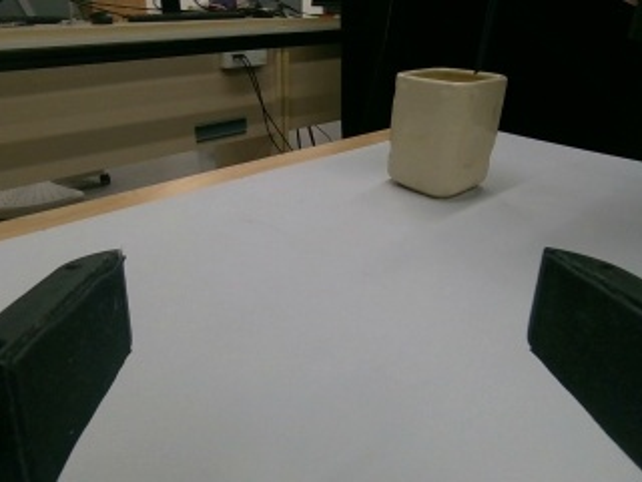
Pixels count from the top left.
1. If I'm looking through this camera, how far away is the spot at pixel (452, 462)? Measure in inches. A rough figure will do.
It's 7 in away.
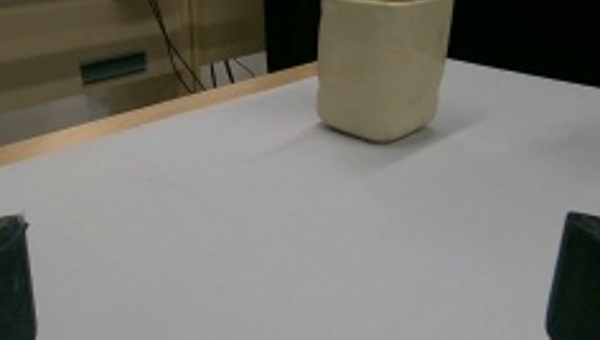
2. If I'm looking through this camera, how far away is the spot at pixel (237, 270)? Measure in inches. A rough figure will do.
It's 11 in away.
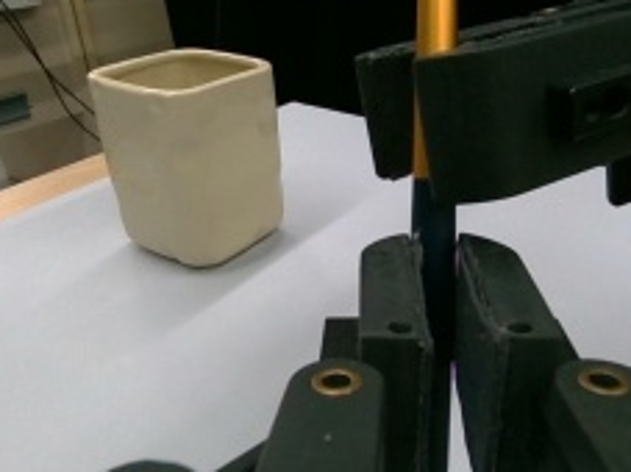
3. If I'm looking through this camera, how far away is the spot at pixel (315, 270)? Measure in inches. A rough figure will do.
It's 14 in away.
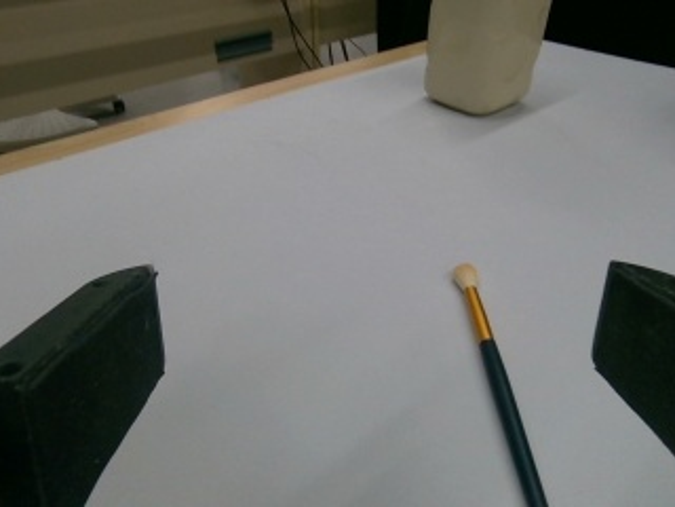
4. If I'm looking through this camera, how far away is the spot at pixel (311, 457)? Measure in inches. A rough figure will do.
It's 7 in away.
